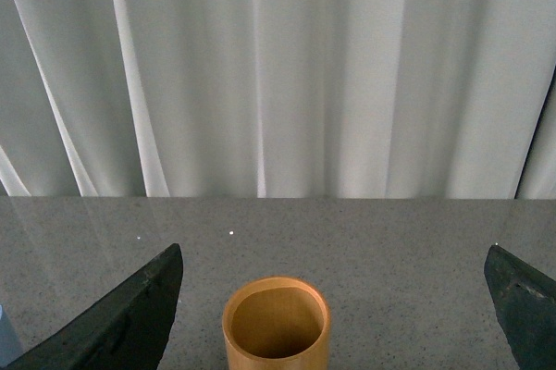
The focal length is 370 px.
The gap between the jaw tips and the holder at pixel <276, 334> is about 26 centimeters.
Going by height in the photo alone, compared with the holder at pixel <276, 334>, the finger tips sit higher.
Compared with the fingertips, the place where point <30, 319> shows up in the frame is lower.
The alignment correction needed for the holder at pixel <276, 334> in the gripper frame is 3 centimeters left and 22 centimeters down.
